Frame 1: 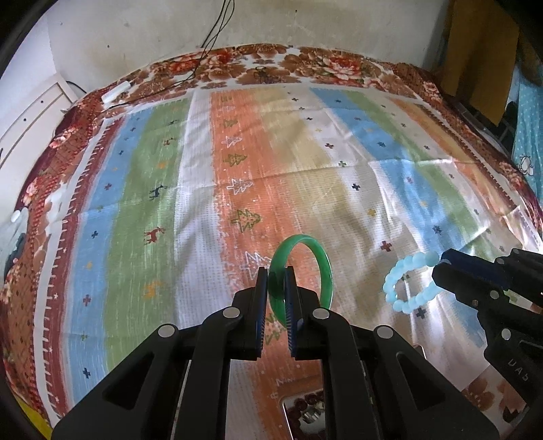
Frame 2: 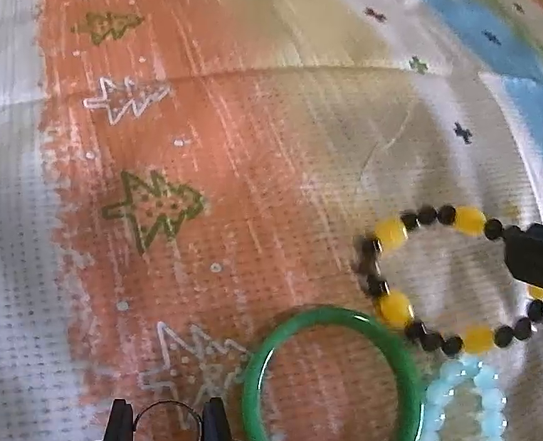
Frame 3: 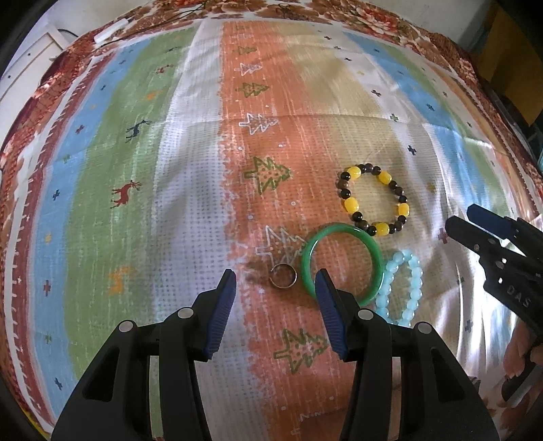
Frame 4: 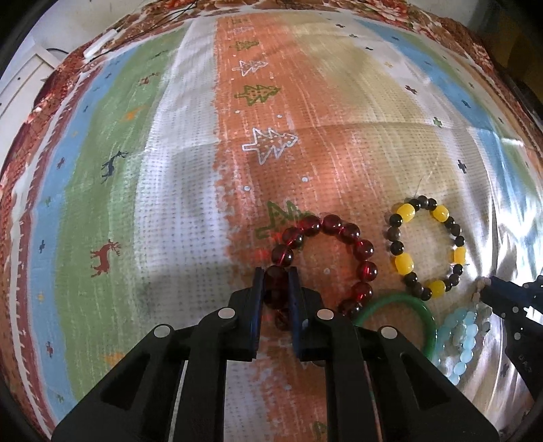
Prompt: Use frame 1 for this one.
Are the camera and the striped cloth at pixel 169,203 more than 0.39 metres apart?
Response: no

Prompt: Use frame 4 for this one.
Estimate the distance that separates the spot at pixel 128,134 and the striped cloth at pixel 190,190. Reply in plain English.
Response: ~0.111 metres

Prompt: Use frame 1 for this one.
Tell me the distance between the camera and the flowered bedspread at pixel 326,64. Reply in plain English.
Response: It's 0.679 metres away.

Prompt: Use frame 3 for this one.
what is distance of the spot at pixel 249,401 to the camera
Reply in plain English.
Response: The camera is 0.114 metres from the spot at pixel 249,401.

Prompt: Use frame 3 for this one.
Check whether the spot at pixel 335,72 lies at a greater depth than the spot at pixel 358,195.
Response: yes

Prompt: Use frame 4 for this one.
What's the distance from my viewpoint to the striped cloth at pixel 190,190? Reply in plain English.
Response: Estimated at 0.134 metres.

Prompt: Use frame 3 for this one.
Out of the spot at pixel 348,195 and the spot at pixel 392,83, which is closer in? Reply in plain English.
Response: The spot at pixel 348,195, by the look of it.

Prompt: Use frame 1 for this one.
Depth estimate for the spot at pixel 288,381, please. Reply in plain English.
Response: 0.178 metres, roughly.

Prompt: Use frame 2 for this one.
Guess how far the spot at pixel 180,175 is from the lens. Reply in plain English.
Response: It's 0.185 metres away.

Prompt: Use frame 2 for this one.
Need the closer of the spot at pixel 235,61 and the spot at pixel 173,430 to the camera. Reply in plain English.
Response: The spot at pixel 173,430, by the look of it.

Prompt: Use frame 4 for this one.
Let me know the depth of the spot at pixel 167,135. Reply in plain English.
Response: The spot at pixel 167,135 sits about 0.153 metres away.

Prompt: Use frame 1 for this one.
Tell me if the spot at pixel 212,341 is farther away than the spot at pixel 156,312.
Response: no

